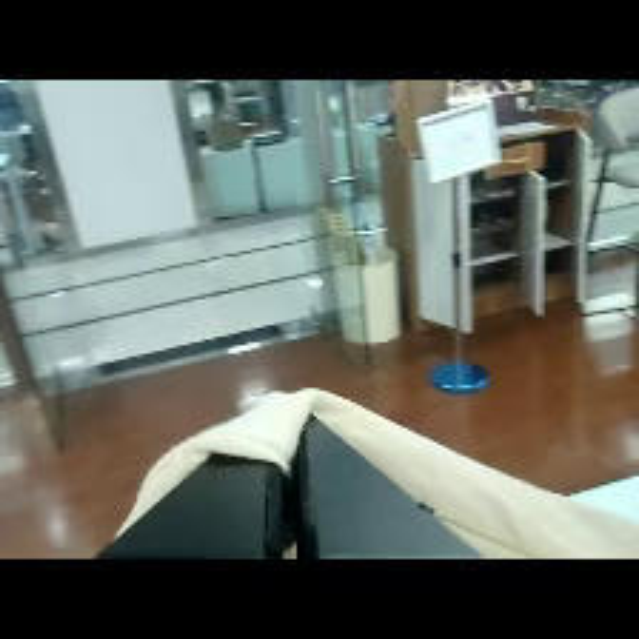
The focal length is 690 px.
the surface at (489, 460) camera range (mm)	2044
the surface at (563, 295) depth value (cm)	297.9
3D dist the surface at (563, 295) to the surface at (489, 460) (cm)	122.8
